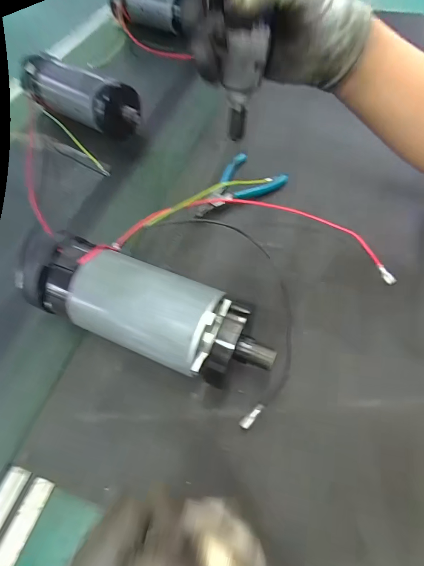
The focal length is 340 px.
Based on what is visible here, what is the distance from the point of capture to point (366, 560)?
246 mm

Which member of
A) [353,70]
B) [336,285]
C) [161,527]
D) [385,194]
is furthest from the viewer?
[385,194]

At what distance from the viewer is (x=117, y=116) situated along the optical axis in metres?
0.540

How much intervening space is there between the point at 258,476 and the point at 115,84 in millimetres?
567

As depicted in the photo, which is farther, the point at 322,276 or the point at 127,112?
the point at 127,112

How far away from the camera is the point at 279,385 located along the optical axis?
323 millimetres

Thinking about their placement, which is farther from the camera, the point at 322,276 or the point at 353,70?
the point at 322,276

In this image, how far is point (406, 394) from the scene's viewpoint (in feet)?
1.013

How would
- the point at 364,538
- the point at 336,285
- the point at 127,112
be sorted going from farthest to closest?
1. the point at 127,112
2. the point at 336,285
3. the point at 364,538

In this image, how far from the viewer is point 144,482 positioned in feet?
0.918

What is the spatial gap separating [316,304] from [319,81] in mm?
214

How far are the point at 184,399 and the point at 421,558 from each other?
0.695 ft

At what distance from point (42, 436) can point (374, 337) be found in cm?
32.3

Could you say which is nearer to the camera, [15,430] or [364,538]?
[364,538]

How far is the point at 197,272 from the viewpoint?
401 millimetres

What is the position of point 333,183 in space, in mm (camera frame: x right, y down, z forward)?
(162, -133, 456)

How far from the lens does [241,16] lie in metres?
0.251

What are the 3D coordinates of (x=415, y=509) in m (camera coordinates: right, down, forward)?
(0.156, 0.174, 0.262)

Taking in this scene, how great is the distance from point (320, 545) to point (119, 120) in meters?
0.585

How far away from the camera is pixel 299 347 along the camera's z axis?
0.340 meters

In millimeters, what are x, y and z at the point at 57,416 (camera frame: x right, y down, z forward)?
(-140, 121, 308)

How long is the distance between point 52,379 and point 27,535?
0.125 meters

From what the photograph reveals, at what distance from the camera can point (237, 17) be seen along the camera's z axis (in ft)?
0.827
